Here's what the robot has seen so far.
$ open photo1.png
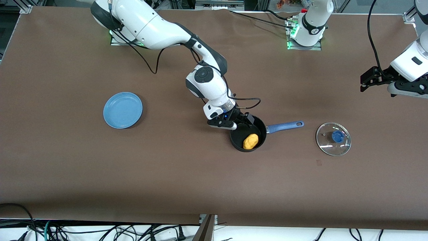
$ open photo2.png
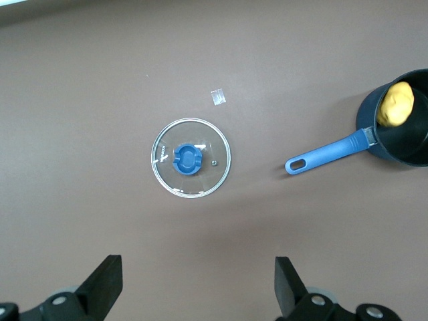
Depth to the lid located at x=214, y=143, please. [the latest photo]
55.3 cm
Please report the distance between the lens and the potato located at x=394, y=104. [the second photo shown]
46.4 cm
